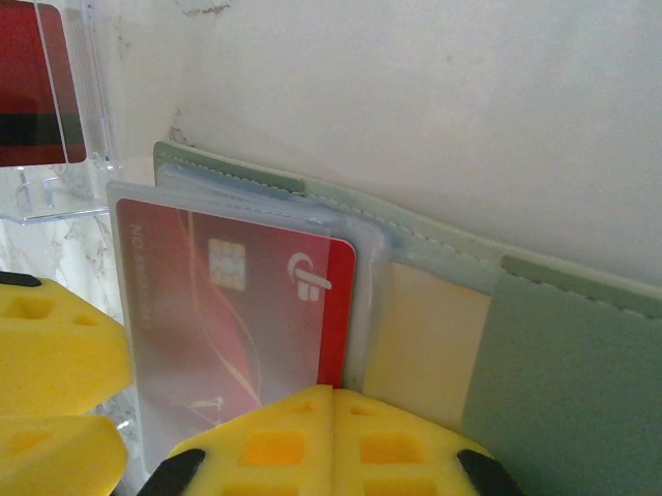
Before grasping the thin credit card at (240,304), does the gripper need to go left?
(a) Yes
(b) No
a
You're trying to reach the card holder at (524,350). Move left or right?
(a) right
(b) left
a
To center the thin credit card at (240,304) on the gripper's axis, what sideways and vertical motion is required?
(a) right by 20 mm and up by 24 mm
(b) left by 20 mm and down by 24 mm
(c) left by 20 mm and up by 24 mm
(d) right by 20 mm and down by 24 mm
c
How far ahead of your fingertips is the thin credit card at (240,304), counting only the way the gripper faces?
6 mm
